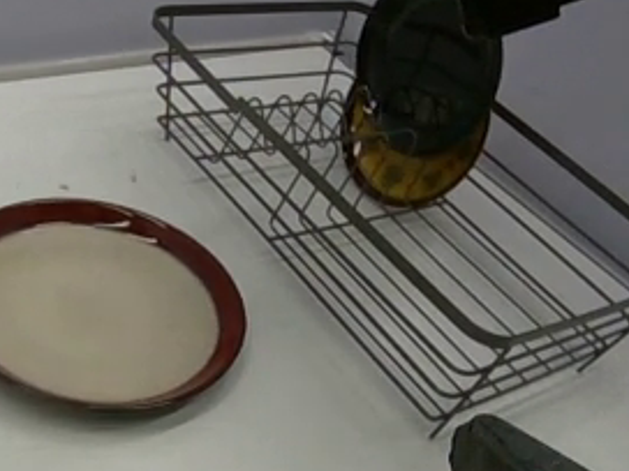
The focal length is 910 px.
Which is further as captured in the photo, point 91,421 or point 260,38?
point 260,38

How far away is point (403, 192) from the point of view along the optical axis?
0.799 meters

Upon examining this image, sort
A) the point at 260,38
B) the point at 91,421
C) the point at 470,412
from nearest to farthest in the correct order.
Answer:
the point at 91,421 < the point at 470,412 < the point at 260,38

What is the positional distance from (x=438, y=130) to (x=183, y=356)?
0.301 m

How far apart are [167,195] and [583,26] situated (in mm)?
444

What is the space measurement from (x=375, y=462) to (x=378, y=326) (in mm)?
133

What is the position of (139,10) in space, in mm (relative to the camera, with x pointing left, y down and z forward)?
(172, -220, 902)

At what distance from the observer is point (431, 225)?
2.702 feet

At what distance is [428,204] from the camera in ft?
2.760

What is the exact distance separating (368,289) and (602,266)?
0.275m

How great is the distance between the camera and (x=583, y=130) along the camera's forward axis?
925mm

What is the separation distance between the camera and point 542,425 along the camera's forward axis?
0.656 metres

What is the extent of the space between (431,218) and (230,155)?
0.622 feet

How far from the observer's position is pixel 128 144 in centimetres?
77.1

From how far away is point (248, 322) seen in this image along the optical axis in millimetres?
639

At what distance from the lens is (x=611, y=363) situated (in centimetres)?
74.7

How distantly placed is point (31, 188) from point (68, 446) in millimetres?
249

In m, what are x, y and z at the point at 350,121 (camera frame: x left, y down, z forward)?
(-0.029, -0.097, 0.802)

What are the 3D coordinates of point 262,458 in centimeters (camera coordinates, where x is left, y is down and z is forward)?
(3.2, 13.7, 54.4)

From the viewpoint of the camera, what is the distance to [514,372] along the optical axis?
0.679m

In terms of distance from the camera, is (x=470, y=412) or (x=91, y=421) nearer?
(x=91, y=421)

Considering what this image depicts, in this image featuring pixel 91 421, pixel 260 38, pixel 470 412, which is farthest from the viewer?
pixel 260 38
